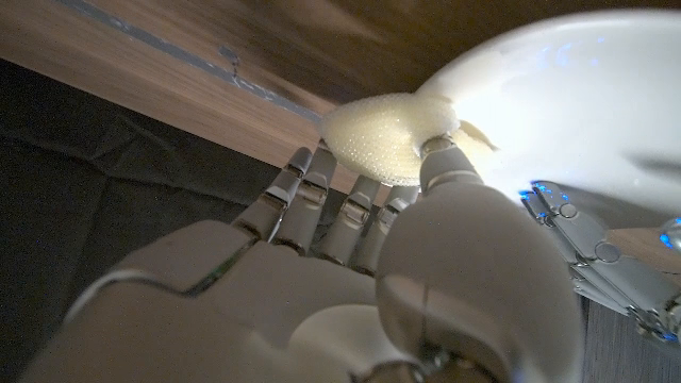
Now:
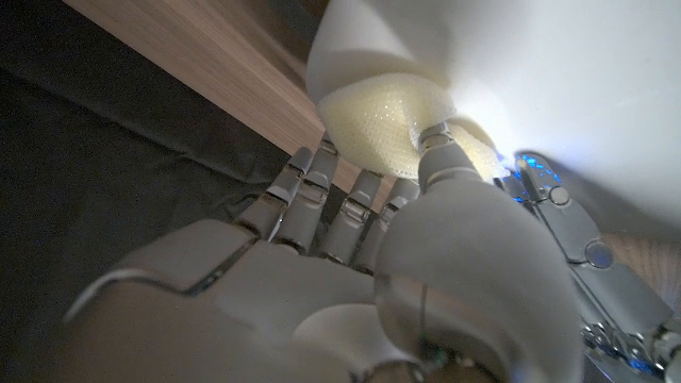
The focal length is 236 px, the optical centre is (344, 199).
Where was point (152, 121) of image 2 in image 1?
hidden
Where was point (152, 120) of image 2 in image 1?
hidden
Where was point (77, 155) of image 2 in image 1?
hidden
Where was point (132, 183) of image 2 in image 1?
hidden
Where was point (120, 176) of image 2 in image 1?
hidden
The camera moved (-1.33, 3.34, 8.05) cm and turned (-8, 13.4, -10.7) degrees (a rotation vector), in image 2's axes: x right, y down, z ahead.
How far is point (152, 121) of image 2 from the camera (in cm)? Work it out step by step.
In image 1: hidden, so can't triangulate
Depth by eye: about 26.7 cm
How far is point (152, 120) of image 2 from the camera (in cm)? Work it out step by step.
In image 1: hidden, so can't triangulate
Depth by eye: about 26.7 cm
